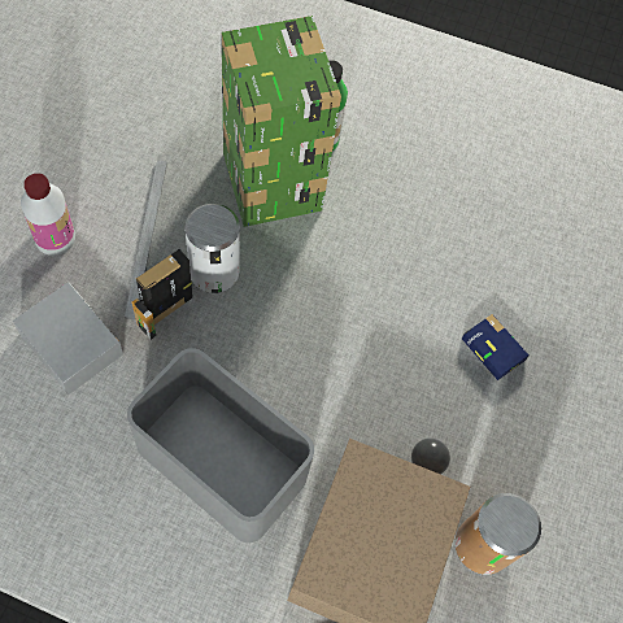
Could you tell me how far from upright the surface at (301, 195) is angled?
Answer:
0°
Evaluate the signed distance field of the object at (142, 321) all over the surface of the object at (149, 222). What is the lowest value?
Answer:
0.7cm
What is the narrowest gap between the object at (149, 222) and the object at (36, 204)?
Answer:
8.8cm
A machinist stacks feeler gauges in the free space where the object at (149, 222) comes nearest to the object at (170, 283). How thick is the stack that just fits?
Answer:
0.9cm
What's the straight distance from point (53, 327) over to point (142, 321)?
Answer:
10.8cm
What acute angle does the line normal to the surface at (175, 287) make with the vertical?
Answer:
90°
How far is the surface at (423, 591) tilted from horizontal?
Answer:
0°
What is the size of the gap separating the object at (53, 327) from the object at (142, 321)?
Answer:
3.8cm
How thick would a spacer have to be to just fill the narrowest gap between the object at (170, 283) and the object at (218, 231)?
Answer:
1.2cm
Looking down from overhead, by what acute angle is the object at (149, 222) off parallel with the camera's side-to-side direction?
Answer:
84°
